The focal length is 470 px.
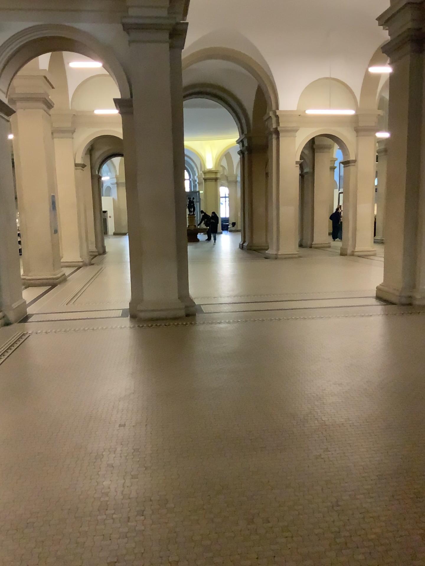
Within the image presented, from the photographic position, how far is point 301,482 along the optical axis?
8.77ft

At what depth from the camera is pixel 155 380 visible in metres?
4.30

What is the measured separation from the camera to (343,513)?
2402 mm

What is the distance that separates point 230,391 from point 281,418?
2.09 ft

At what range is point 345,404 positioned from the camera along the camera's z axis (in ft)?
12.1

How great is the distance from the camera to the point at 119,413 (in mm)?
3633

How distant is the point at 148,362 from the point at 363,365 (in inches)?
83.6

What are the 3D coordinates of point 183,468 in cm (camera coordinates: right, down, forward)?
(-17, 116, 284)

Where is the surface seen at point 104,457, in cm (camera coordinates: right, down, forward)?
(-68, 115, 298)

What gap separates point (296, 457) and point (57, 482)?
4.73 feet

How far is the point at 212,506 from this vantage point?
2477 millimetres

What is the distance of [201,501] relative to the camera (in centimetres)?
251

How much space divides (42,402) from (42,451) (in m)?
0.83

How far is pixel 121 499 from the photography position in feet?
8.34

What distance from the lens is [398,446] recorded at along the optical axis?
3.04 metres

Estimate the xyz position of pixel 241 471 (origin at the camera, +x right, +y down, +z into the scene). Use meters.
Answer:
(0.18, 1.16, 2.80)
